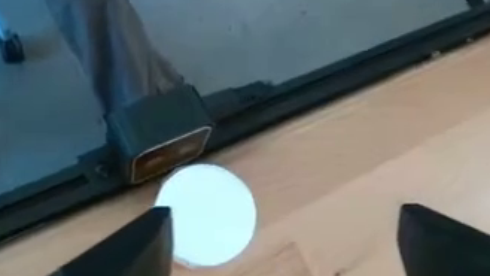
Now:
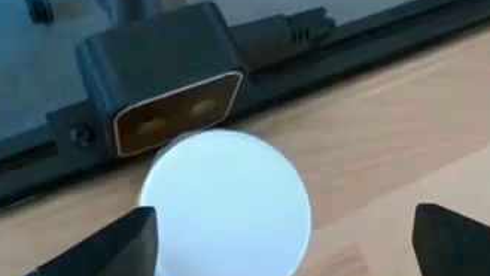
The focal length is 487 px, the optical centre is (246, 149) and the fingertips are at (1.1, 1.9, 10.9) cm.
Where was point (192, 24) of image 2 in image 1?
[179, 99]
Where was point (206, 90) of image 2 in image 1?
[189, 138]
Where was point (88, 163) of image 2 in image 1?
[108, 188]
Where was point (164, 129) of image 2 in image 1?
[161, 163]
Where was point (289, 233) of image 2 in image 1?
[240, 232]
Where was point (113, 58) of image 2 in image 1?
[132, 123]
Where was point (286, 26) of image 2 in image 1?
[236, 95]
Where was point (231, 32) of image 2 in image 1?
[203, 101]
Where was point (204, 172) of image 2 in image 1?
[187, 193]
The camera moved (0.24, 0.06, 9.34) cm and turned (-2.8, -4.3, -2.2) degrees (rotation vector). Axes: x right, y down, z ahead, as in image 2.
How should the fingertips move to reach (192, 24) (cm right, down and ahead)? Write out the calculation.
Same point in image 1: (179, 99)
Lens distortion: small
Corrected for the turn = (179, 99) rotated by (2.8, 4.3, 2.2) degrees = (218, 73)
Shift in y = 73 − 24 = 49 px
Pixels from centre = 73 − 149 = -76 px
Depth = (focal length × move down − pixels from centre × move ahead) ÷ shift = (487 × 0.06 − (-76) × 9.34) ÷ 49 = (29.22 − (-709.84)) ÷ 49 = 739.06 ÷ 49 = 15.1 cm
Right of the camera = (x − centre x) × depth ÷ focal length = (192 − 246) × 15.1 ÷ 487 = -1.7 cm
Down from the camera = (y − centre y) × depth ÷ focal length = (24 − 149) × 15.1 ÷ 487 = -3.9 cm
From the fingertips = (right, down, depth) − fingertips = (-1.7, -3.9, 15.1) − (1.1, 1.9, 10.9) = (-2.8, -5.8, 4.2) cm
Between the fingers? no
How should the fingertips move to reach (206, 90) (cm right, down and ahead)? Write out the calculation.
Same point in image 1: (189, 138)
Lens distortion: small
Corrected for the turn = (189, 138) rotated by (2.8, 4.3, 2.2) degrees = (227, 113)
Shift in y = 113 − 90 = 23 px
Pixels from centre = 113 − 149 = -36 px
Depth = (focal length × move down − pixels from centre × move ahead) ÷ shift = (487 × 0.06 − (-36) × 9.34) ÷ 23 = (29.22 − (-336.24)) ÷ 23 = 365.46 ÷ 23 = 15.9 cm
Right of the camera = (x − centre x) × depth ÷ focal length = (206 − 246) × 15.9 ÷ 487 = -1.3 cm
Down from the camera = (y − centre y) × depth ÷ focal length = (90 − 149) × 15.9 ÷ 487 = -1.9 cm
From the fingertips = (right, down, depth) − fingertips = (-1.3, -1.9, 15.9) − (1.1, 1.9, 10.9) = (-2.4, -3.8, 5.0) cm
Between the fingers? no
